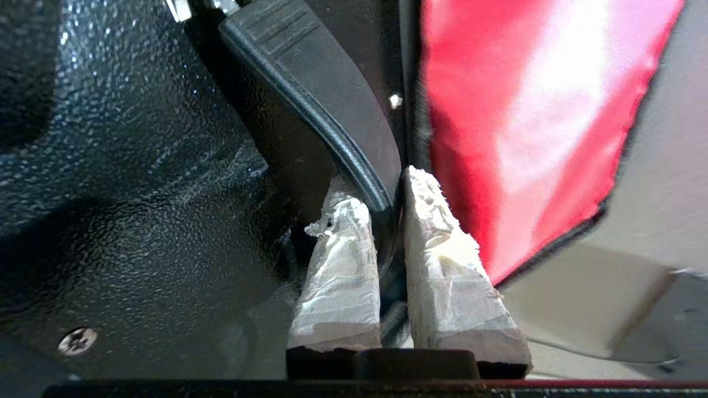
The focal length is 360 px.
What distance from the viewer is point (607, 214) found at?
0.30 m

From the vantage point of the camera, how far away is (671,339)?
1.119 ft

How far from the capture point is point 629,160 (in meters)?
0.27

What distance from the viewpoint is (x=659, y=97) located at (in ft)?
0.77

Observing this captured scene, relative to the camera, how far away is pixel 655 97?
23.5 cm

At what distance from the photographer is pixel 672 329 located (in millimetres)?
335

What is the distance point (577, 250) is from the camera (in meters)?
0.34

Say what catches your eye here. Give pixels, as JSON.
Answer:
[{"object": "black bar handle", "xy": [326, 111]}]
